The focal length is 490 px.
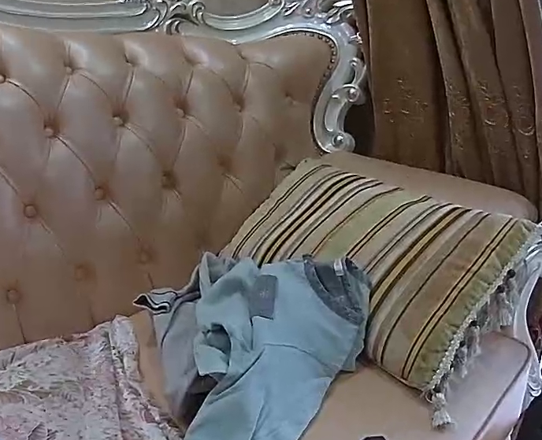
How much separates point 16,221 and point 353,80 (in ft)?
2.583

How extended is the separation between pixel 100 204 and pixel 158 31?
1.343 feet

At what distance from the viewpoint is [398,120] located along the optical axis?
41.27 inches

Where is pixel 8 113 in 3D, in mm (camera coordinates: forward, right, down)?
(687, -410, -187)

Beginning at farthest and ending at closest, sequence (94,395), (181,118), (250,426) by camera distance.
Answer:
(181,118) → (94,395) → (250,426)

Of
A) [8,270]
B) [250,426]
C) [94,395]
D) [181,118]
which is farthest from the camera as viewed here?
[181,118]

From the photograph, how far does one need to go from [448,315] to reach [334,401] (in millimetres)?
178

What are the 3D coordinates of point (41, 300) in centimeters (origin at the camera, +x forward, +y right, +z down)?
(76.2, -39.5, 13.3)

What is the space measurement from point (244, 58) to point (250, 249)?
0.422m

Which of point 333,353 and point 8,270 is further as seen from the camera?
point 8,270

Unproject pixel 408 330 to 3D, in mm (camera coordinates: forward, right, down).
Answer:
(573, 173, 130)

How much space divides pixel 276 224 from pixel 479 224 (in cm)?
35.5

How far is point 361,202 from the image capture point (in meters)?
0.807

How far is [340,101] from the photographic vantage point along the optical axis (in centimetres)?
109.8

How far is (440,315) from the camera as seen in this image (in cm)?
56.9

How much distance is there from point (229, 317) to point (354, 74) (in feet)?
2.443

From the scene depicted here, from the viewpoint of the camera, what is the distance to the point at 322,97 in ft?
3.600

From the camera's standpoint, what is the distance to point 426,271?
0.623 meters

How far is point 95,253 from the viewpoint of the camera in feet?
2.671

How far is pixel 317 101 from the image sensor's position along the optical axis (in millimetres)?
1093

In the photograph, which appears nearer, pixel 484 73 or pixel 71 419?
pixel 71 419

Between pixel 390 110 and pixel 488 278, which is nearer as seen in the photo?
pixel 488 278

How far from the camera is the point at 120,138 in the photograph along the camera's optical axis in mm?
814
